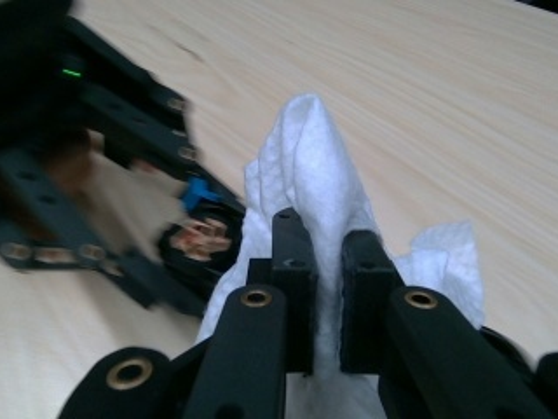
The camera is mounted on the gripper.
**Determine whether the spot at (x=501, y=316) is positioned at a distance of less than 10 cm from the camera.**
Nope

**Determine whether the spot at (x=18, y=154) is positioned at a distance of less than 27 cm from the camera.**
Yep

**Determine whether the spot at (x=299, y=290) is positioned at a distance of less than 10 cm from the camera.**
Yep

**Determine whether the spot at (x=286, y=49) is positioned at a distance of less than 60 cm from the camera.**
Yep

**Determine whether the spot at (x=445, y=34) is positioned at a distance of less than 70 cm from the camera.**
Yep

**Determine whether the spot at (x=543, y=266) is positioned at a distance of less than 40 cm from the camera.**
Yep

